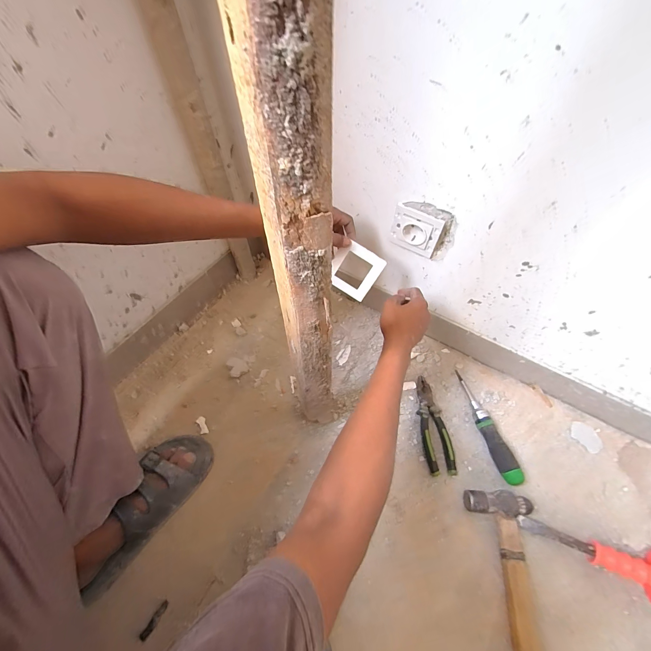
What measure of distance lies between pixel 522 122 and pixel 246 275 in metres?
0.65

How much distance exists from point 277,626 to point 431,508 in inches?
16.70

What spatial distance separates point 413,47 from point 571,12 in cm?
14.7

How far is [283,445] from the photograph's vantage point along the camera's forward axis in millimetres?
583

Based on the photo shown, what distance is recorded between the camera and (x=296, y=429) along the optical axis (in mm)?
598

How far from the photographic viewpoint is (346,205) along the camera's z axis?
0.57 metres

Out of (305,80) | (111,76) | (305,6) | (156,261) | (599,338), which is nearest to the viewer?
(305,6)

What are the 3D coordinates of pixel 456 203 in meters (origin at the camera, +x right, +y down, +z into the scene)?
(0.196, -0.182, 0.442)

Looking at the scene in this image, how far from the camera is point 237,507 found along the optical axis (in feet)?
1.75

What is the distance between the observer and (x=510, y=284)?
0.49 m

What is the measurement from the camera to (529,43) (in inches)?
11.33

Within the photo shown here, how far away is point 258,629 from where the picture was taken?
0.18 meters

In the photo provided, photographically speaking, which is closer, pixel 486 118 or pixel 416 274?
pixel 486 118

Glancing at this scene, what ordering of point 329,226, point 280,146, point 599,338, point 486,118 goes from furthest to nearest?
point 599,338, point 486,118, point 329,226, point 280,146

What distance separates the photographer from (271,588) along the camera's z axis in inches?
7.86

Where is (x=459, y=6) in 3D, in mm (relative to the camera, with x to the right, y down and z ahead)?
(133, -316, 295)

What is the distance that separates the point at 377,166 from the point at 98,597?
0.80m

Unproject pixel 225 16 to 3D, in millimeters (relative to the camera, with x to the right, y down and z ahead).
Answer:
(-50, -153, 147)

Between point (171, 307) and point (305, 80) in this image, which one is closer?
point (305, 80)

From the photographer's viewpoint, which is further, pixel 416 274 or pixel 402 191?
pixel 416 274

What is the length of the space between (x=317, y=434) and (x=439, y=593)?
30.8 centimetres

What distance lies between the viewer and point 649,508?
51.7 cm

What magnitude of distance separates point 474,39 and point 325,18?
27.8cm
